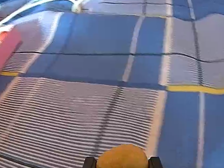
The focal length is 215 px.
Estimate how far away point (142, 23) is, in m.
0.296
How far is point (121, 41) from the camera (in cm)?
27.3
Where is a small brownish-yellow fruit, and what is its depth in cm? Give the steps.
Location: (122, 166)
Opposite edges: (96, 166), (148, 166)
Apparent span = 148 - 96 = 52 px
Actual span ≈ 2.8 cm
Distance = focal length · actual span / apparent span = 215 · 2.8 / 52 = 11.6 cm
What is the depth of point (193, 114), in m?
0.180
